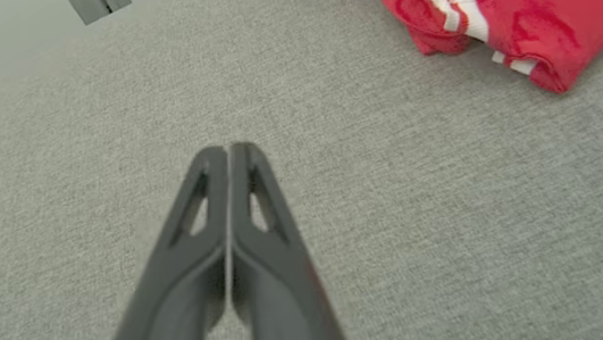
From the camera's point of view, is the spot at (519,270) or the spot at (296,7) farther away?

The spot at (296,7).

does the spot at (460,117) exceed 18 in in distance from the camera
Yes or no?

No.

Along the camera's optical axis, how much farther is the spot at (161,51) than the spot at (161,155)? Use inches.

2.7 in.

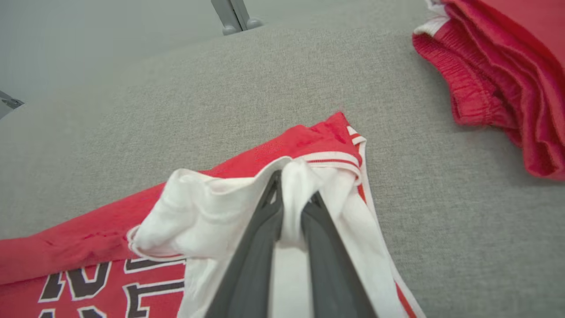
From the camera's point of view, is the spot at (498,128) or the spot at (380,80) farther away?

The spot at (380,80).

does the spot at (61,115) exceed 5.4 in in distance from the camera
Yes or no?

Yes.

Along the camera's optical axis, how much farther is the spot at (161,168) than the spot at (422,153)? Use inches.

2.0 in.

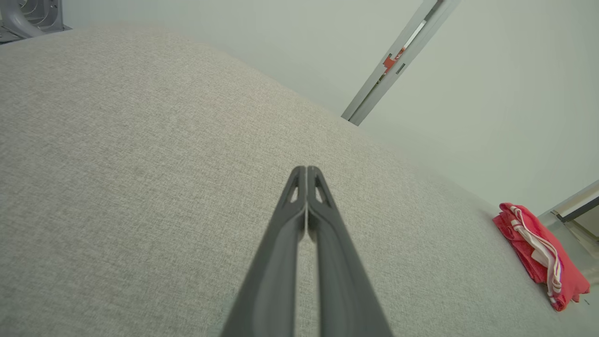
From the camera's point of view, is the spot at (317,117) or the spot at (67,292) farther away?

The spot at (317,117).

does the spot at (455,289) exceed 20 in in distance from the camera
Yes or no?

No.

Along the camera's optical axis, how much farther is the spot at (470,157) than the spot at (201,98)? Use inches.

22.4 in.

